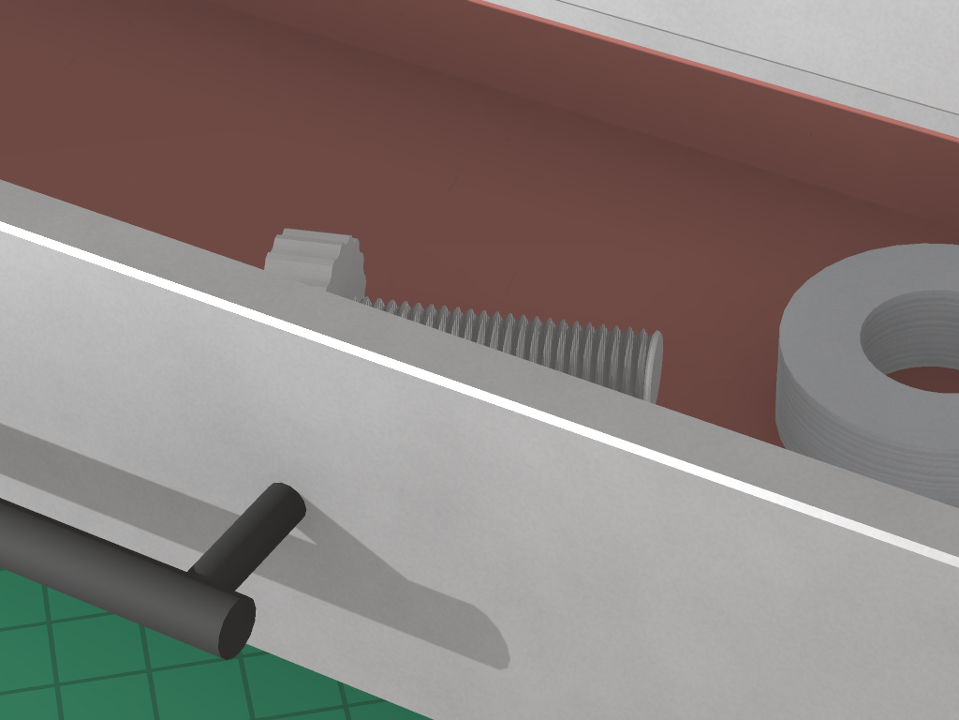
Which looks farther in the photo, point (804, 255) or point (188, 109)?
point (188, 109)

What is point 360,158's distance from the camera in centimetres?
65.1

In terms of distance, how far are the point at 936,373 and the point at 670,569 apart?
0.461 feet

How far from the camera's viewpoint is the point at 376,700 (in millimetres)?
670

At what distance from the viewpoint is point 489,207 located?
0.636m

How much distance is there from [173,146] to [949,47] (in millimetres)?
220

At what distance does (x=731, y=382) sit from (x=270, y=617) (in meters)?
0.114

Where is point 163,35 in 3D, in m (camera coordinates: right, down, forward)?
(-0.074, -0.076, 0.693)

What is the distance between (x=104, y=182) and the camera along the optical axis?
646 mm

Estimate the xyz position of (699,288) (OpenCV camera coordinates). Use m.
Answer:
(0.045, -0.015, 0.612)

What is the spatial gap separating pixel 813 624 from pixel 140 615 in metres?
0.110

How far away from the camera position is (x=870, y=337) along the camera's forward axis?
0.578 m

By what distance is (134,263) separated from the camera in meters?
0.494

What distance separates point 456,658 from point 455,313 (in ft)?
0.276

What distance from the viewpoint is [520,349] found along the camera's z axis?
0.560m

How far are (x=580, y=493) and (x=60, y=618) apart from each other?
257 millimetres

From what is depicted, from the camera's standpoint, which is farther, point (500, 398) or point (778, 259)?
point (778, 259)

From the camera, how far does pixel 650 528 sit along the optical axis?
46.2 cm

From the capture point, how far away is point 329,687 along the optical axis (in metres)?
0.674

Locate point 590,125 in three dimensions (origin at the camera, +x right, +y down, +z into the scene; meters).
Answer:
(0.025, -0.052, 0.660)

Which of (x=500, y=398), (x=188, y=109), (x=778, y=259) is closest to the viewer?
(x=500, y=398)

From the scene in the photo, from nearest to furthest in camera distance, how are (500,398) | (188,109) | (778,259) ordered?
1. (500,398)
2. (778,259)
3. (188,109)
